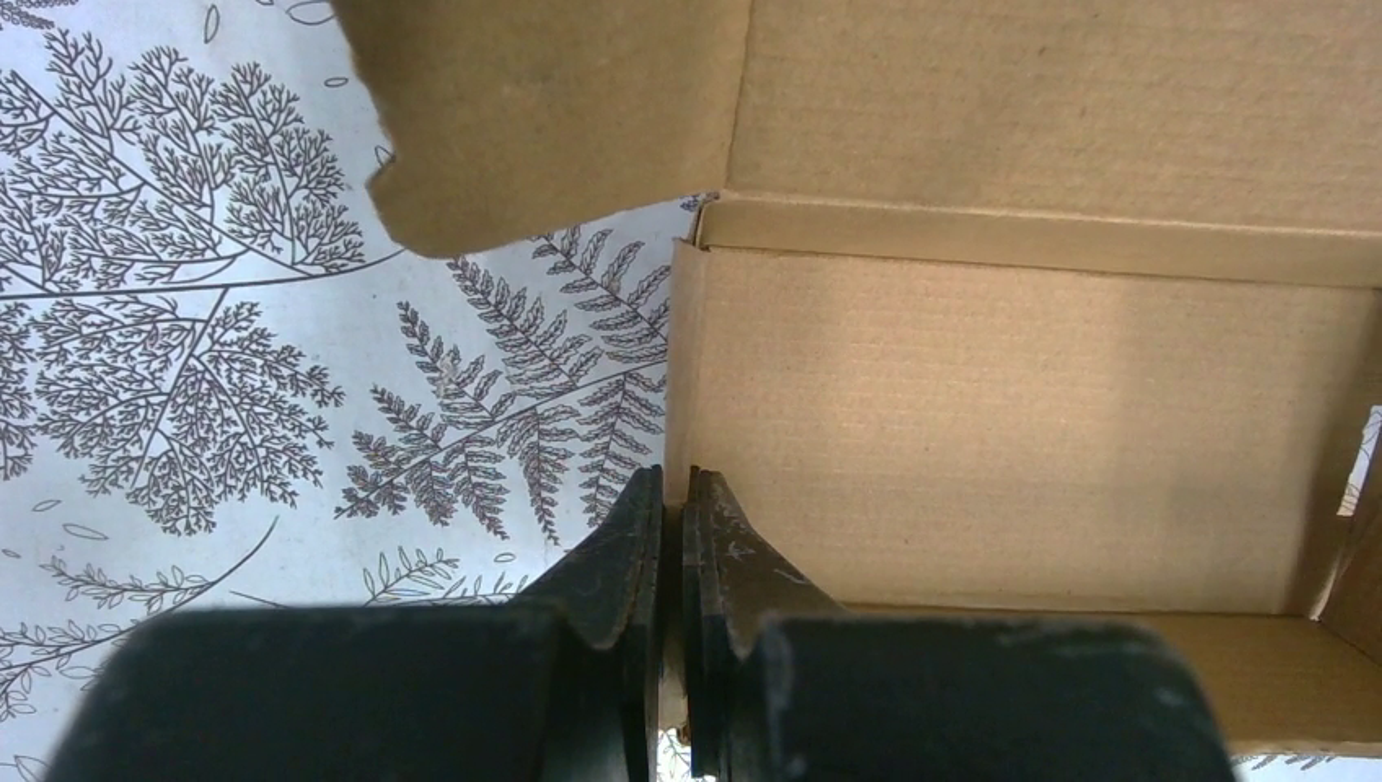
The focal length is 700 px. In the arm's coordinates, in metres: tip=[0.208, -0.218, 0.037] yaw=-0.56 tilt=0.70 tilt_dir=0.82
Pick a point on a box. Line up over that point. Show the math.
Box: at (1029, 424)
Where the gripper would land: (667, 452)
Offset right in the picture ≈ 0.088 m
Offset up in the picture ≈ 0.008 m
Picture right, in the arm's axes = (cos(yaw), sin(yaw)) = (cos(-0.56), sin(-0.56)) = (0.847, -0.531)
Picture up, in the arm's axes = (-sin(yaw), cos(yaw)) = (0.531, 0.847)
Move = offset right × picture right + offset up × picture up = 0.088 × (0.847, -0.531) + 0.008 × (0.531, 0.847) = (0.079, -0.040) m
Target = tip + move = (0.208, -0.218) + (0.079, -0.040) = (0.287, -0.258) m
Length of the move = √(0.079² + (-0.040)²) = 0.089 m
Lined up before the move (within 0.02 m)? 0.089 ≥ 0.02, so no
